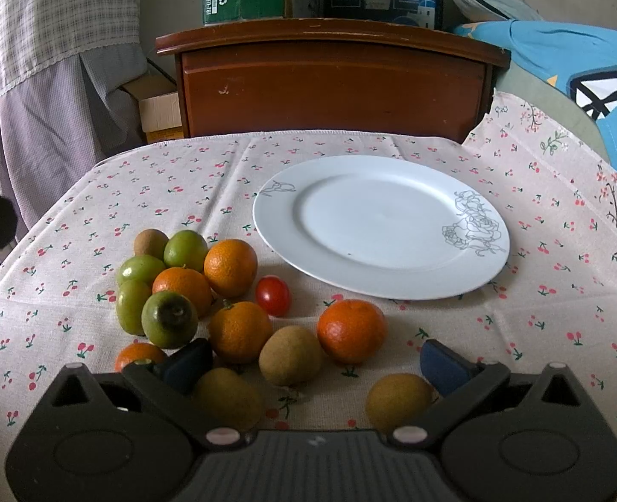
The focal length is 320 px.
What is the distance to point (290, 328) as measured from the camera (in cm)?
13.7

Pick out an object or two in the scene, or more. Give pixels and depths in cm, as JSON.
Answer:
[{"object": "cherry-print tablecloth", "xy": [554, 305], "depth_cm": 16.9}, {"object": "brown wooden cabinet", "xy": [332, 79], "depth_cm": 38.0}, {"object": "white plate", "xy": [380, 226], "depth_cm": 23.8}]

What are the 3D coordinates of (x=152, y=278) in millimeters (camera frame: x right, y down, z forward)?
(-92, 15, 171)

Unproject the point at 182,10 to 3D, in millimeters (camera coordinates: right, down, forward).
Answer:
(-333, -639, 613)

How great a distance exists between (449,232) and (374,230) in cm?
6.2

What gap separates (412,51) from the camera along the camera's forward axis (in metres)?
0.34

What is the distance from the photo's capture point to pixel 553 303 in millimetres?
170

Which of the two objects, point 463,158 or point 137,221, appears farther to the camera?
point 463,158

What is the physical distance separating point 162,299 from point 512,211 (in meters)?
0.31

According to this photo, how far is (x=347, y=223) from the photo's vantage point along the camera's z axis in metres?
0.24

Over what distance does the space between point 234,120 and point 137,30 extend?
43.8cm

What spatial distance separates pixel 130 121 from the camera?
51.9 centimetres

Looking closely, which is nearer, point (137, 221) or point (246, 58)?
point (137, 221)

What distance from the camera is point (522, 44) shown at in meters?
0.28

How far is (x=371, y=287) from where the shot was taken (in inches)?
6.84

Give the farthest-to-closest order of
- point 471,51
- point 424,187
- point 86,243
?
point 471,51 > point 424,187 > point 86,243

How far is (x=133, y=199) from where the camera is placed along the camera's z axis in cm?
29.4

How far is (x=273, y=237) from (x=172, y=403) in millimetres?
151
